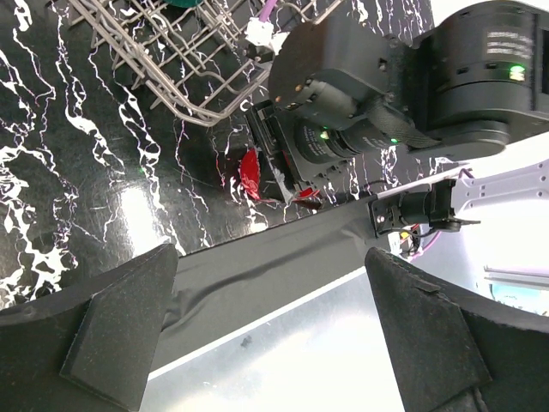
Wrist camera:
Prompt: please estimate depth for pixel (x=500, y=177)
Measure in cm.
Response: About 46.4 centimetres

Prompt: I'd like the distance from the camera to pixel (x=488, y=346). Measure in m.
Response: About 0.067 metres

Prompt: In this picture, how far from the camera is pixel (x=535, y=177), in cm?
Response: About 40.6 centimetres

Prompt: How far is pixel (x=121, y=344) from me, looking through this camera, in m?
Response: About 0.096 metres

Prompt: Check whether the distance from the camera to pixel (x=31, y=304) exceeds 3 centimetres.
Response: Yes

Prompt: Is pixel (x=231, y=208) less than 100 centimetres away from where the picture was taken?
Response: Yes

